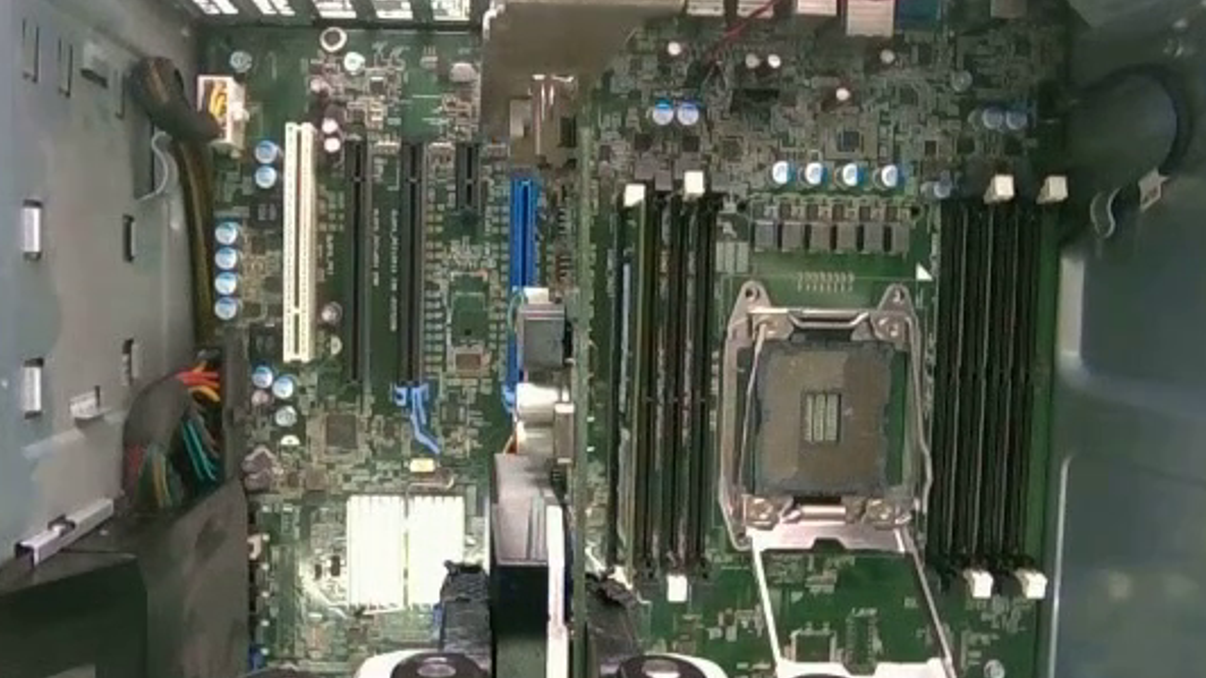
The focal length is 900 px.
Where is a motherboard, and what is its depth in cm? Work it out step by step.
Location: (787, 227)
Opposite edges: (227, 327), (1049, 364)
Size in pixels = √((1049 - 227)² + (364 - 327)²) = 823 px
Actual size ≈ 31.5 cm
Depth = focal length × actual size / size in pixels = 900 × 31.5 / 823 = 34.4 cm
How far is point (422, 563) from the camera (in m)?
0.338
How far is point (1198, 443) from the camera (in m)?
0.277
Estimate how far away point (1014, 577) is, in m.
0.330
